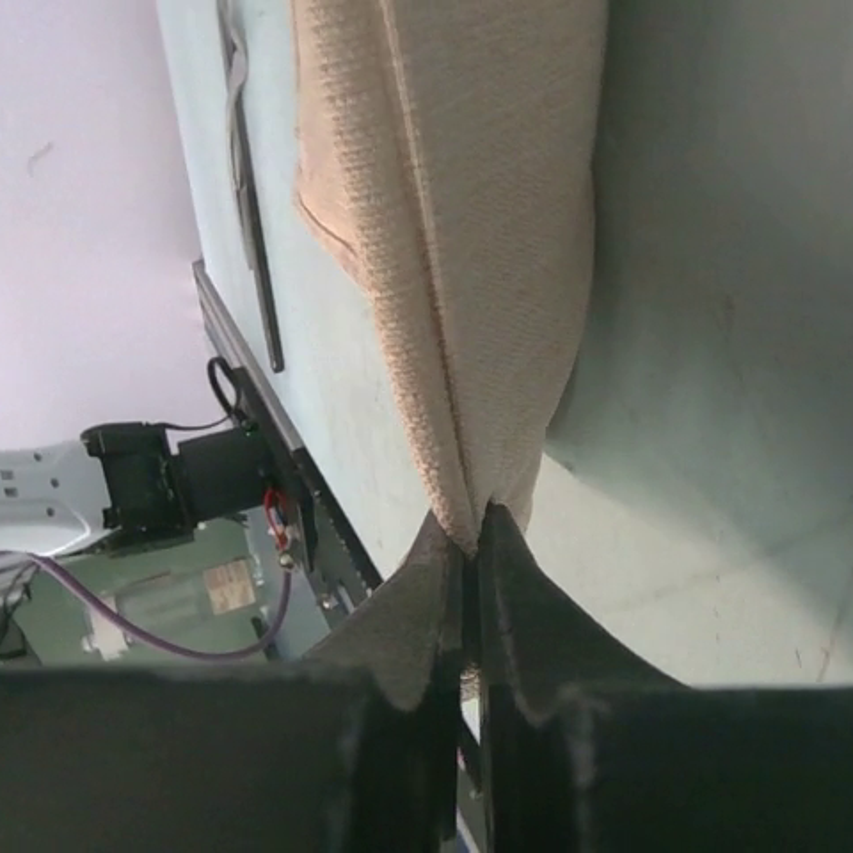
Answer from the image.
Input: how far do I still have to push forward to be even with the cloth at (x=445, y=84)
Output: ~13 millimeters
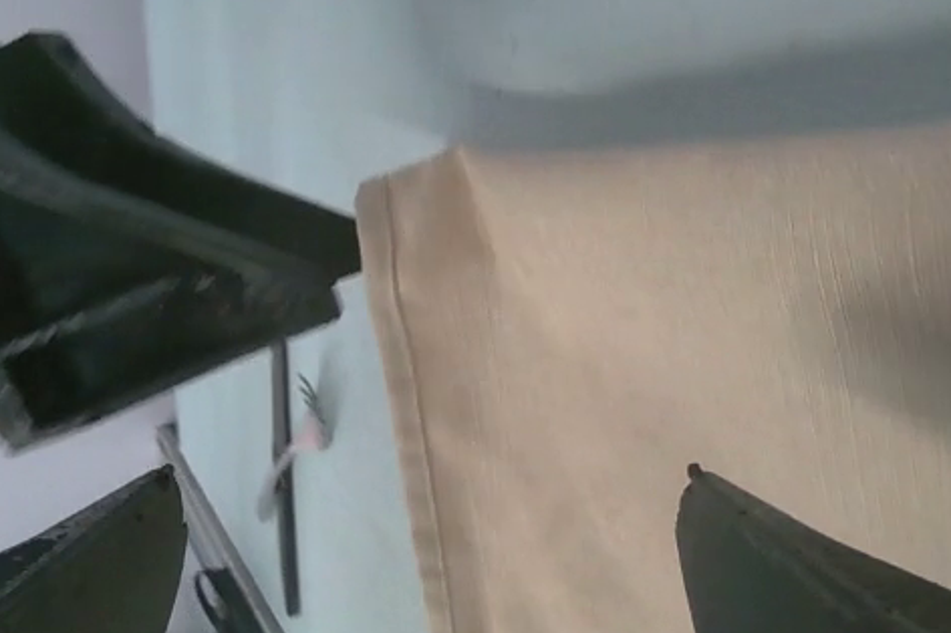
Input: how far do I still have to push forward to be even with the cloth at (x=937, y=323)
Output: ~24 millimeters
